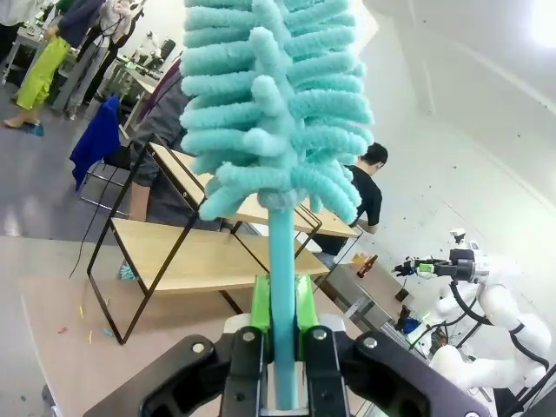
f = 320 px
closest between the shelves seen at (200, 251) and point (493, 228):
The shelves seen at (200, 251)
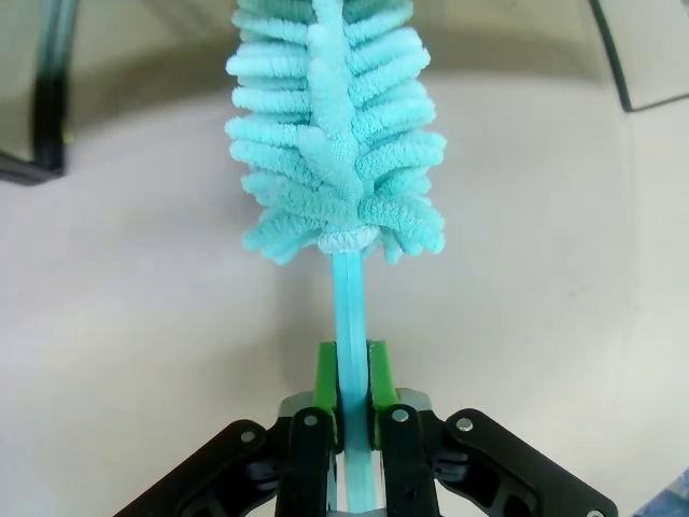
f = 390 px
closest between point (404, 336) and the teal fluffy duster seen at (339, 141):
The teal fluffy duster seen at (339, 141)
